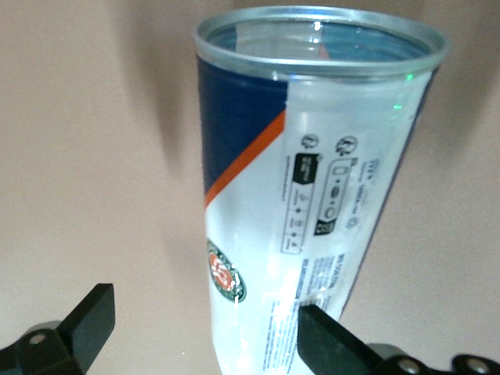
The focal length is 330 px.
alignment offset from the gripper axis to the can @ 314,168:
Right: 33 millimetres / up: 72 millimetres
